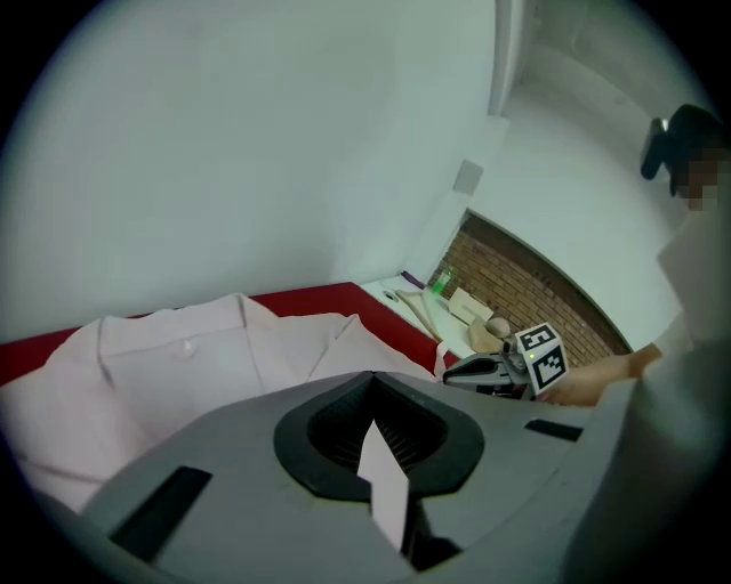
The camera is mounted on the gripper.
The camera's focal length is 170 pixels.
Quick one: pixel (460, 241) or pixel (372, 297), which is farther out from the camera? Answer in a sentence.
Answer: Of pixel (372, 297) and pixel (460, 241), the more remote from the camera is pixel (460, 241).
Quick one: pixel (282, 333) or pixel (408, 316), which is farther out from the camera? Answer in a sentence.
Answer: Of pixel (408, 316) and pixel (282, 333), the more remote from the camera is pixel (408, 316).
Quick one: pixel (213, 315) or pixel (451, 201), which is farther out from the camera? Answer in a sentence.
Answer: Of pixel (451, 201) and pixel (213, 315), the more remote from the camera is pixel (451, 201).
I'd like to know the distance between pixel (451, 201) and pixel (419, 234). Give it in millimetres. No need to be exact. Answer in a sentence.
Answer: The direct distance between pixel (451, 201) and pixel (419, 234) works out to 393 millimetres.
